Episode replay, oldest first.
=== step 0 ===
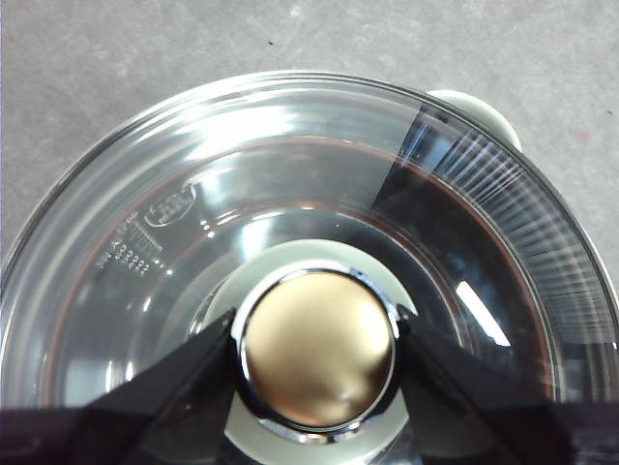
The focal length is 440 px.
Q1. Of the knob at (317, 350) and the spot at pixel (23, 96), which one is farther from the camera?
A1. The spot at pixel (23, 96) is the farther one.

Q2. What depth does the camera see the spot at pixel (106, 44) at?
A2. I'd say 14.5in.

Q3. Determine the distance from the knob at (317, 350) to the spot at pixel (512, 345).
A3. I'd say 4.9in.

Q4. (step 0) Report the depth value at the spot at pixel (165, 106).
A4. About 7.4in.

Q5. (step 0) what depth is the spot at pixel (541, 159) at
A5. Somewhere near 14.3in.

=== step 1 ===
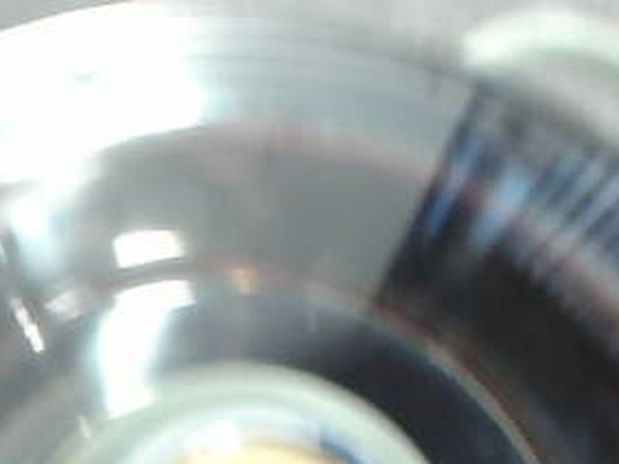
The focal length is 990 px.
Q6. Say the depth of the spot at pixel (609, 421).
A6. Looks like 8.9in.

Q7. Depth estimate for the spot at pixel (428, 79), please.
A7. Around 8.7in.

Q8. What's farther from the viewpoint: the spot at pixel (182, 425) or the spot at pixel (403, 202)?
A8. Probably the spot at pixel (403, 202).

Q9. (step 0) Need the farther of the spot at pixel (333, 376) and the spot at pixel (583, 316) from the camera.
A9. The spot at pixel (583, 316) is further away.

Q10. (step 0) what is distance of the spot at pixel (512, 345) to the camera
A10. Approximately 7.9in.

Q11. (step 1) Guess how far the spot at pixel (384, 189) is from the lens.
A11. Its depth is about 9.0in.

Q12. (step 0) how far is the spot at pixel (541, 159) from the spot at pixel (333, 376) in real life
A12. About 12.7in.

